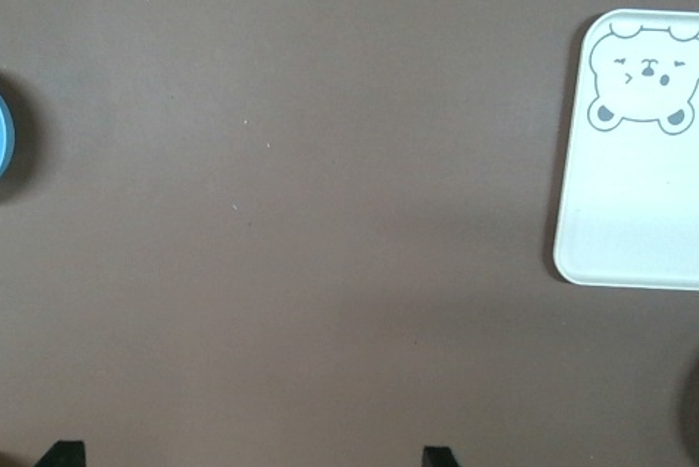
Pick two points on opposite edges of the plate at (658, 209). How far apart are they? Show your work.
True size ~ 27.0 cm
Edges: (655, 288), (667, 13)
Size in pixels = sqrt((667 - 655)**2 + (288 - 13)**2) = 275 px
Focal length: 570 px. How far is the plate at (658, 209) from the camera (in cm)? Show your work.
Depth = focal length * true size / size in pixels = 570 * 27.0 / 275 = 56.0 cm
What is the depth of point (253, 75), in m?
0.558
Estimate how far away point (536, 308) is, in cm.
59.9
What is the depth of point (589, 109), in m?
0.558
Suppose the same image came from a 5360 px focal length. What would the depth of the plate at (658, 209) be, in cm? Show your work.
Depth = focal length * true size / size in pixels = 5360 * 27.0 / 275 = 526.3 cm
